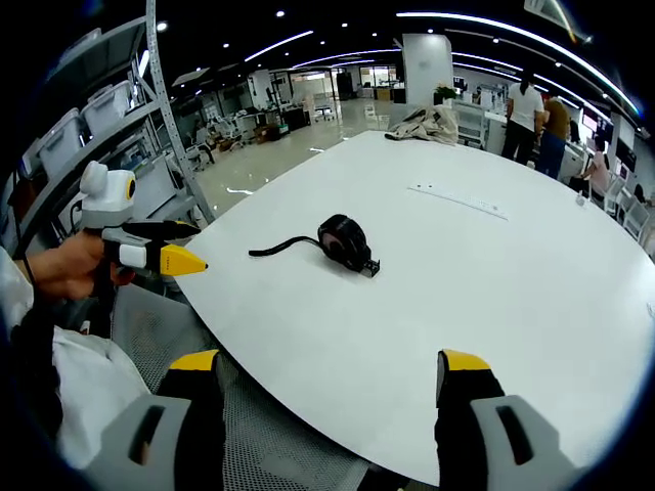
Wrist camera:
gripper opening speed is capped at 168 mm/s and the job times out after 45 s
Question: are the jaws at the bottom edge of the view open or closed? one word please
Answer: open

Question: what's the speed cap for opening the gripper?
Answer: the gripper opening speed is capped at 168 mm/s.

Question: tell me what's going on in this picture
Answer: a gripper with yellow-tipped jaws is over a white table holding a tape measure, a clear ruler and a crumpled cloth, while someone at the left holds another gripper and people stand in the background.

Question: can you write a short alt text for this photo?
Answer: a black tape measure with a wrist strap lies on a white table in a large office.

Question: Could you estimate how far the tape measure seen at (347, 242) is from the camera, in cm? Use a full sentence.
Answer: The photo places the tape measure seen at (347, 242) at a depth of 34.2 cm.

